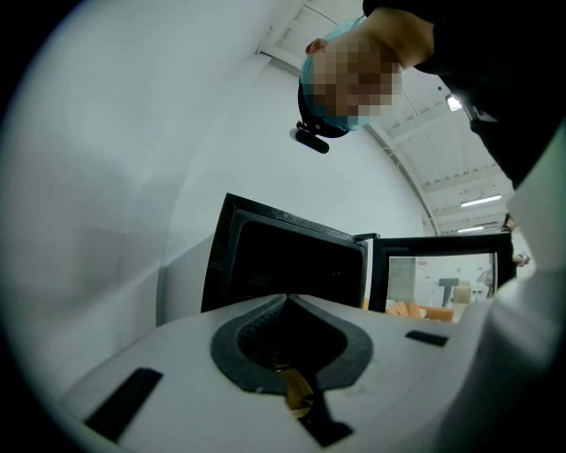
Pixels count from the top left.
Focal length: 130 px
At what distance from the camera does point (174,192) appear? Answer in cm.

I'd estimate 41.1 centimetres.

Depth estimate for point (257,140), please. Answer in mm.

Around 597 millimetres.

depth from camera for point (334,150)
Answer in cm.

The camera is 87.2 centimetres from point (334,150).

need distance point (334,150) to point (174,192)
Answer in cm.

Around 100.8 centimetres, point to point.

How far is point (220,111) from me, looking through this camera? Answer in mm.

It's about 518 millimetres away.

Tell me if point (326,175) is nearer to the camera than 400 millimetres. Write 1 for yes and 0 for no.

0

